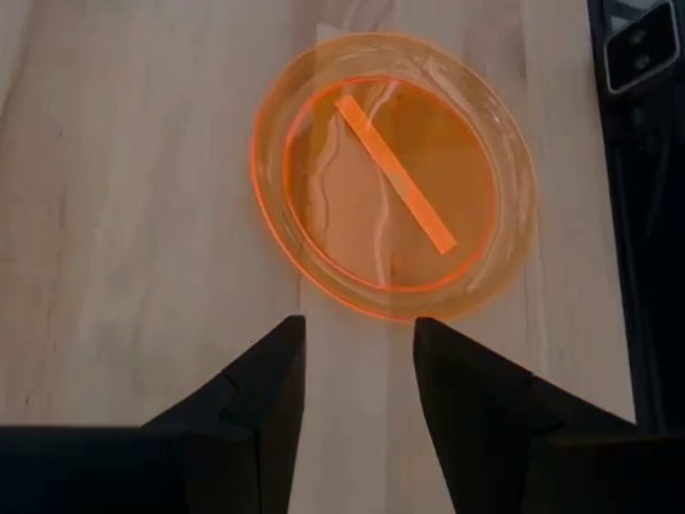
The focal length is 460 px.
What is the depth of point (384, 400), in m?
0.22
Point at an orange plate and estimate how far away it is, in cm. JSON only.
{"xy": [396, 190], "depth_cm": 24.3}
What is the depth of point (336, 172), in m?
0.24
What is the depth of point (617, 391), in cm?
25.6
